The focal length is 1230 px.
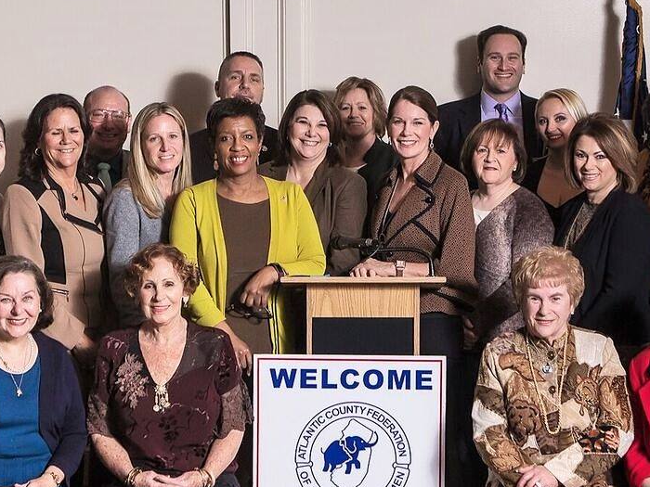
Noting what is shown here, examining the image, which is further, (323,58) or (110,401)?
(323,58)

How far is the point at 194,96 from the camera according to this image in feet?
18.4

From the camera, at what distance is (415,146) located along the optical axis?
13.6 feet

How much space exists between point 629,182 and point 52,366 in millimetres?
1903

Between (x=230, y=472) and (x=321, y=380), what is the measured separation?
1.25 ft

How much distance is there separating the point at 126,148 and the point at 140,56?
0.64 m

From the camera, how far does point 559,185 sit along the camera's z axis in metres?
4.52

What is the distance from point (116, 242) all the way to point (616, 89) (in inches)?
104

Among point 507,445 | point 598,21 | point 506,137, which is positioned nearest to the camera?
point 507,445

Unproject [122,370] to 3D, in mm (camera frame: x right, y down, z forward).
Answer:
(-581, 365, 3525)

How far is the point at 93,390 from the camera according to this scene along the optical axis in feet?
11.7

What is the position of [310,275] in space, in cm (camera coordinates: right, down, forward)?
(-5, 10, 389)

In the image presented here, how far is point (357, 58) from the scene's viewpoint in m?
5.61

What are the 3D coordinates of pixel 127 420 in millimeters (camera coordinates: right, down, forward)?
(-562, 505, 3497)

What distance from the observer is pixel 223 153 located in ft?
12.9

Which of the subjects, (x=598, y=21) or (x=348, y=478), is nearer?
(x=348, y=478)

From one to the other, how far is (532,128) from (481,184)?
125cm

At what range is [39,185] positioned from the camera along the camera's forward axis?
4037mm

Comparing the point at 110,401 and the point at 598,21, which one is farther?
the point at 598,21

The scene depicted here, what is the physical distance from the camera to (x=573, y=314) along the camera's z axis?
386 centimetres

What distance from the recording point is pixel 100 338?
4.01 m

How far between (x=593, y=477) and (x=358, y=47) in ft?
8.99

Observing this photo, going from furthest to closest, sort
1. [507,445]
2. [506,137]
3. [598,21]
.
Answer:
[598,21], [506,137], [507,445]
